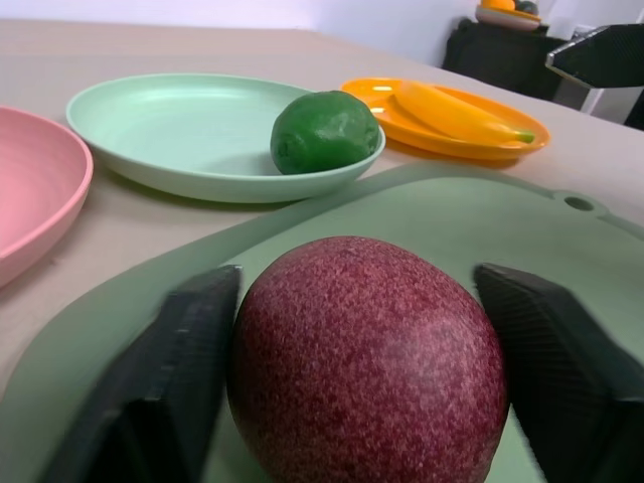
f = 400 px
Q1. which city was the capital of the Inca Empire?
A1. Cusco, in present-day Peru, was the capital of the Inca Empire.

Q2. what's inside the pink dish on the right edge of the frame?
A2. pink dish is on the left edge, no contents visible

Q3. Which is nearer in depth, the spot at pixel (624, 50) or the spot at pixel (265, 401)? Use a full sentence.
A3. The spot at pixel (624, 50) and the spot at pixel (265, 401) differ in depth, and the closer of them is the spot at pixel (265, 401).

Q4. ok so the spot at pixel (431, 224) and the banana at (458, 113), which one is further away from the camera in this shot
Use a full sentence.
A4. From the camera's viewpoint, the farther of the spot at pixel (431, 224) and the banana at (458, 113) is the banana at (458, 113).

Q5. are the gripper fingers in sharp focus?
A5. no, they're blurry

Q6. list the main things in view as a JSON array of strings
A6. ["dark purple round fruit", "black gripper fingers", "green mat or board", "mint green plate", "green lime-like fruit", "orange plate", "yellow banana-like item", "pink dish", "light tabletop"]

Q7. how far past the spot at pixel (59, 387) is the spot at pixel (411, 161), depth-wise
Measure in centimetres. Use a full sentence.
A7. Compared with the spot at pixel (59, 387), the spot at pixel (411, 161) is farther from the lens by 18.5 cm.

